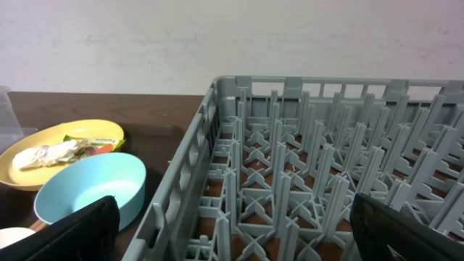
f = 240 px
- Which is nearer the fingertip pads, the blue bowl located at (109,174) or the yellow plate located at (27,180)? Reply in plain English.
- It would be the blue bowl.
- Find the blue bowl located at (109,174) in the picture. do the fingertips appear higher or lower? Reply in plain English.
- The fingertips are lower in the picture.
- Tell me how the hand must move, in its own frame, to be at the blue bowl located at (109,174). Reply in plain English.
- The hand-frame displacement from the fingertips to the blue bowl located at (109,174) is 16.9 cm to the left, 12.1 cm down and 19.7 cm forward.
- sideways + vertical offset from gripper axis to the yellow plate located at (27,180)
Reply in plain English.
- Move 30.3 cm to the left and 14.3 cm down.
